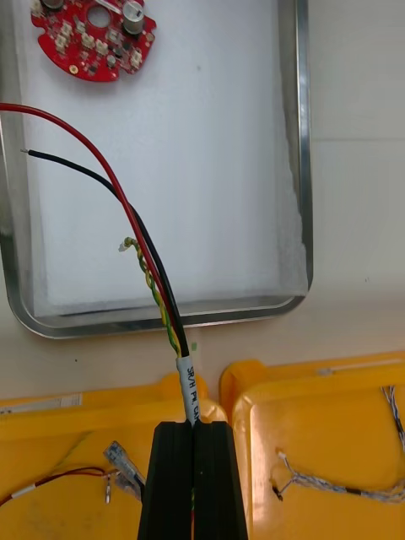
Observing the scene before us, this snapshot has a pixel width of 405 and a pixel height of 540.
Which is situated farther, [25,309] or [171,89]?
[171,89]

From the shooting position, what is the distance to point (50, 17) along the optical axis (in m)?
0.256

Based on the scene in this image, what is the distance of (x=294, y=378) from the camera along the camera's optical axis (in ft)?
0.983

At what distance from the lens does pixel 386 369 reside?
0.932ft

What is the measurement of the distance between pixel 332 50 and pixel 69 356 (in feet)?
1.232

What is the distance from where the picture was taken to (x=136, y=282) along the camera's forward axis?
0.991ft

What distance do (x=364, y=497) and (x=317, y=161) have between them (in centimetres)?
37.3

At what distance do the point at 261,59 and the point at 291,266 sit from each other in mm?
190

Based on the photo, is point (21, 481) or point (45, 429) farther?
point (21, 481)

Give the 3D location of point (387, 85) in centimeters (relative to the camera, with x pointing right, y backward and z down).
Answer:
(18.7, -31.9, -17.9)

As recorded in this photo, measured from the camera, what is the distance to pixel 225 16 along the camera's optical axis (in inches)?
11.28

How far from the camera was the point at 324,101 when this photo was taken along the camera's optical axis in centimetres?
31.2

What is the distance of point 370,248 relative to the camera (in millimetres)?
339

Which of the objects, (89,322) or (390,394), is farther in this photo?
(390,394)

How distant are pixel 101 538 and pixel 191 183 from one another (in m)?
0.362

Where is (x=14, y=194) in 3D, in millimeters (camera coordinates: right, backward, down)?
(-145, -266, -61)

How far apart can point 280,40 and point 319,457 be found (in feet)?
1.372

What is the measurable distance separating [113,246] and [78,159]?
3.14 inches

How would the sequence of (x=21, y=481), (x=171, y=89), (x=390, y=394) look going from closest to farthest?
1. (x=171, y=89)
2. (x=21, y=481)
3. (x=390, y=394)

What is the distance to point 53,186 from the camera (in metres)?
0.282

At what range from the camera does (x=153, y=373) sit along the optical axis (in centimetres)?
32.0

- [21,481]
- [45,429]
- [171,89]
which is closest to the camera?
[45,429]

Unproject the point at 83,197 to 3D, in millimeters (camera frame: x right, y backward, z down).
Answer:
(-97, -287, -62)
